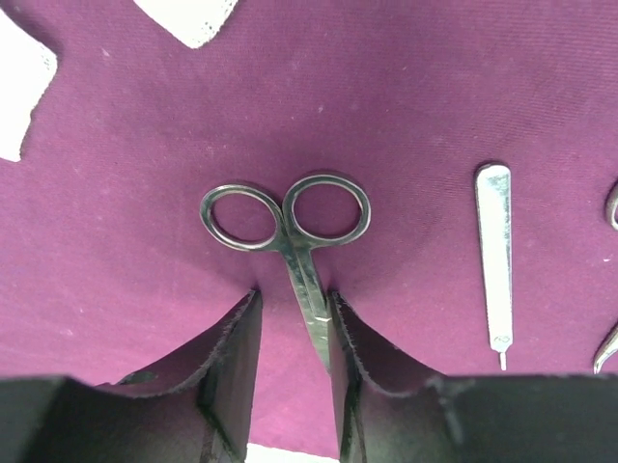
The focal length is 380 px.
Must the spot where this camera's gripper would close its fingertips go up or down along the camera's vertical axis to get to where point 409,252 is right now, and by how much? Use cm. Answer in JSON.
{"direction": "up", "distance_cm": 1.9}

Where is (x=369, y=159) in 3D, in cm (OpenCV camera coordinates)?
(1.4, -2.0, 9.8)

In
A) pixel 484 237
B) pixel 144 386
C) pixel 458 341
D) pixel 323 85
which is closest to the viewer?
pixel 144 386

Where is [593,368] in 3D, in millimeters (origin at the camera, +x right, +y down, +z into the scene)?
(130, 63, 173)

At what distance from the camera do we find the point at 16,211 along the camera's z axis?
12.1 cm

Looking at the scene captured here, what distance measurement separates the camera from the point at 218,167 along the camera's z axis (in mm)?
103

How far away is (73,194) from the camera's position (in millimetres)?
114

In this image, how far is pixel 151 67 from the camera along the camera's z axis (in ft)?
0.274

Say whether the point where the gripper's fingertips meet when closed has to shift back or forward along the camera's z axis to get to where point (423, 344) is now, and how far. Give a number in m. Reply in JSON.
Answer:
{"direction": "forward", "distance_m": 0.020}

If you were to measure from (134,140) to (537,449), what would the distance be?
0.103 meters

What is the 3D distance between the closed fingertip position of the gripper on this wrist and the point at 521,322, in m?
0.092

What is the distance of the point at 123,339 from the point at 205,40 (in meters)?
0.155

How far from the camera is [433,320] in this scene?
0.153 meters

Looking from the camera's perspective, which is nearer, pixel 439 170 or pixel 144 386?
pixel 144 386

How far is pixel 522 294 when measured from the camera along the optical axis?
5.39 inches

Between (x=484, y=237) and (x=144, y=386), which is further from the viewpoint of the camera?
(x=484, y=237)

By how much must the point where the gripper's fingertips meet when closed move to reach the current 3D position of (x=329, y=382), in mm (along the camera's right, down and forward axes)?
(16, 56, 56)

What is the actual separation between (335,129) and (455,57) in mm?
30

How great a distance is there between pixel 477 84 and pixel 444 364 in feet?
0.459

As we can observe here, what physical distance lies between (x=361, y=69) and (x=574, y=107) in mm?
49

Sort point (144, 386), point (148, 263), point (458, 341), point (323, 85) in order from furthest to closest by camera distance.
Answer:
point (458, 341), point (148, 263), point (323, 85), point (144, 386)

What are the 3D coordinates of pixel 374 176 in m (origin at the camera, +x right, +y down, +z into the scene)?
(0.016, -0.016, 0.102)

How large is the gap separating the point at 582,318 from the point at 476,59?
0.395ft

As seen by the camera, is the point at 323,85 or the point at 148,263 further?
the point at 148,263

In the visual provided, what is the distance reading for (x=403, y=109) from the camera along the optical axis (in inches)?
3.44

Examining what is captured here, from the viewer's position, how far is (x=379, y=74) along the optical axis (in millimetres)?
82

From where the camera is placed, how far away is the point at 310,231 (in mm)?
119
